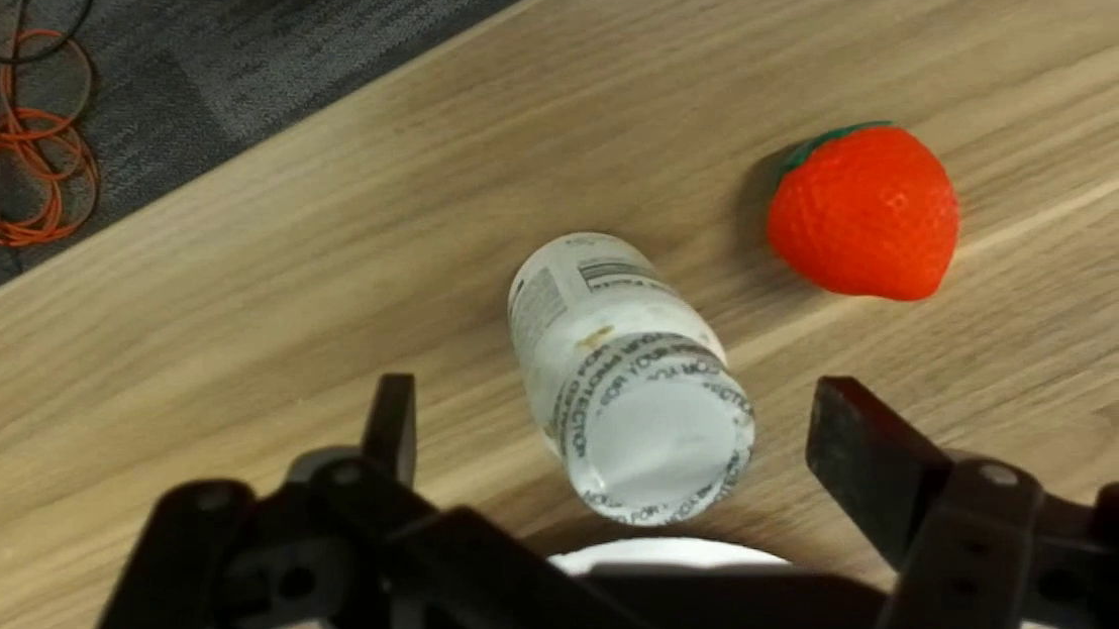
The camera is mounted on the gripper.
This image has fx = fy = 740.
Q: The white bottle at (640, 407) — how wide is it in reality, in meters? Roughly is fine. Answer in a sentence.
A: The white bottle at (640, 407) is roughly 0.04 m across.
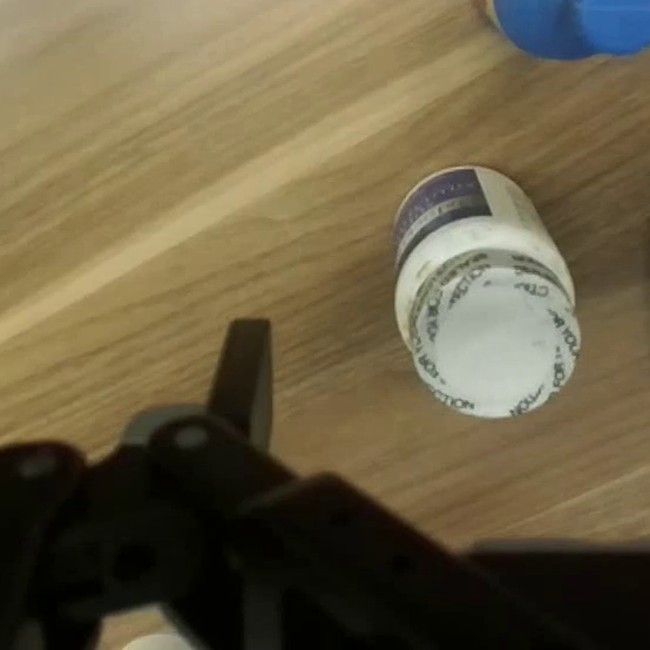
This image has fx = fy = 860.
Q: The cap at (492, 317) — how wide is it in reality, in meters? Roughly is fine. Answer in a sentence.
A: The cap at (492, 317) is roughly 0.04 m across.
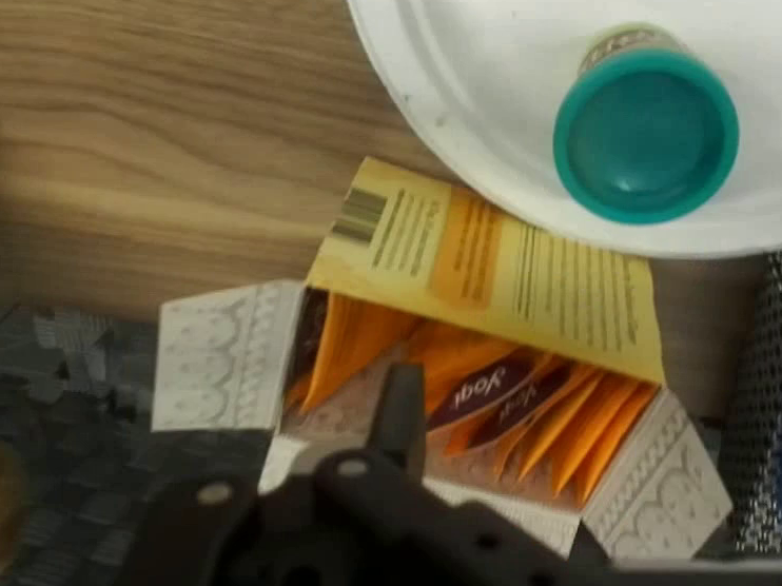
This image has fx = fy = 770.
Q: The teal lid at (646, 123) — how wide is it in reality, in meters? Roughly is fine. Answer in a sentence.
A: The teal lid at (646, 123) is roughly 0.05 m across.
